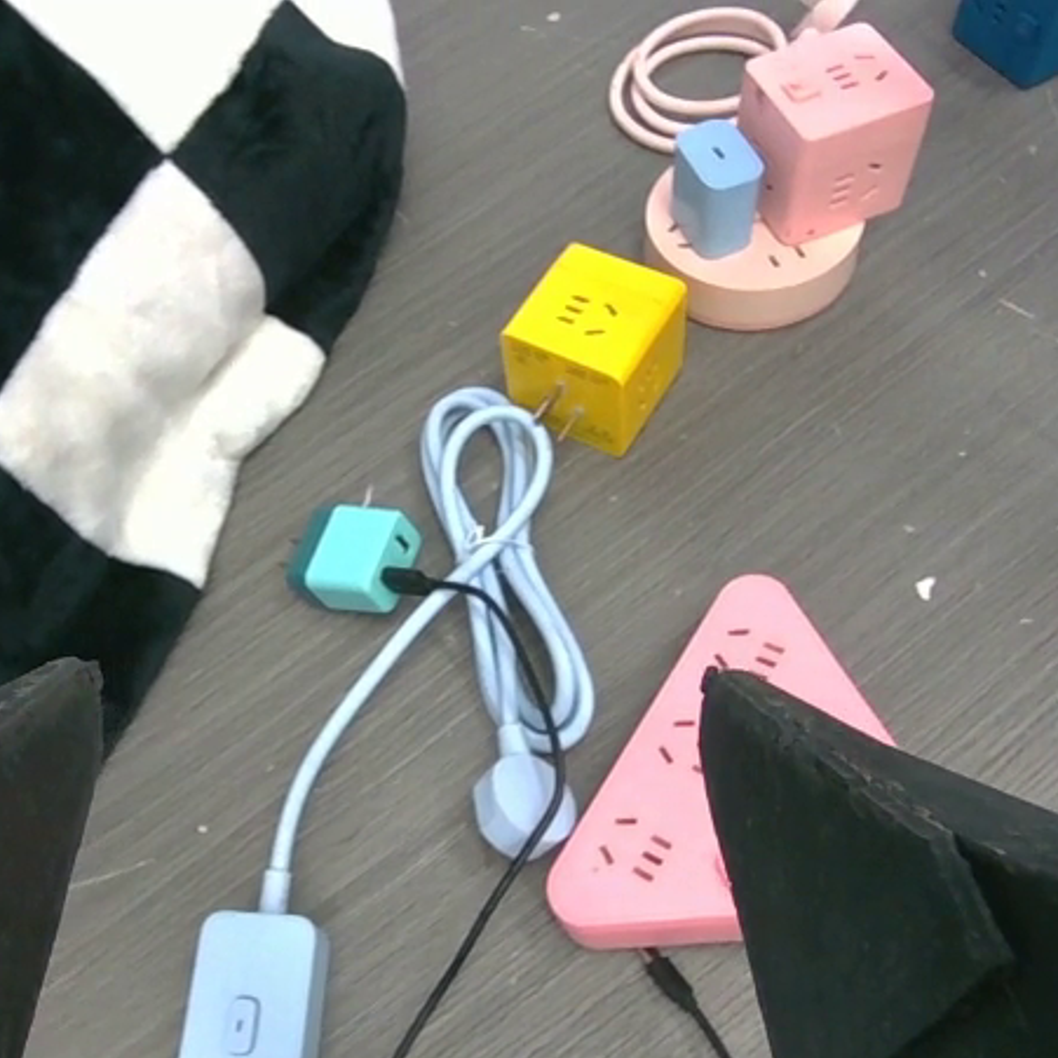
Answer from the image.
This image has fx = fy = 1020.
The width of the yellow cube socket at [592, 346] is 3 inches.
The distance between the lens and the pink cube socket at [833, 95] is 17 inches.
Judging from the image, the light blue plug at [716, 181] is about 2 inches long.
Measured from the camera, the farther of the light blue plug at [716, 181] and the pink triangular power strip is the light blue plug.
